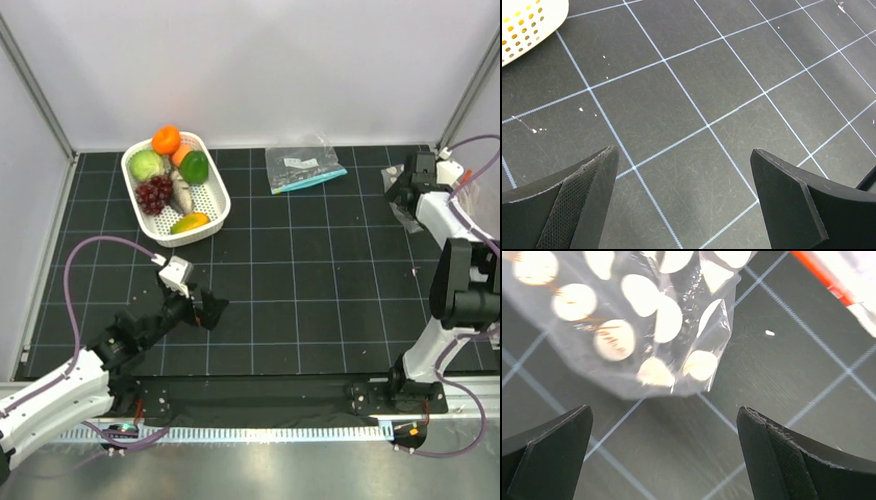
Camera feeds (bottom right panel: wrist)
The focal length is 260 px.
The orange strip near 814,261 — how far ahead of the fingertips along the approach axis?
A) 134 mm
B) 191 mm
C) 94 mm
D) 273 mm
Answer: A) 134 mm
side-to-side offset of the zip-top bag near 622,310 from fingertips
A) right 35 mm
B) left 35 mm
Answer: B) left 35 mm
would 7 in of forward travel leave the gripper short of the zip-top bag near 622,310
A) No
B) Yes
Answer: A) No
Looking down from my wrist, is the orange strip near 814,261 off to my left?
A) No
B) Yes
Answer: A) No
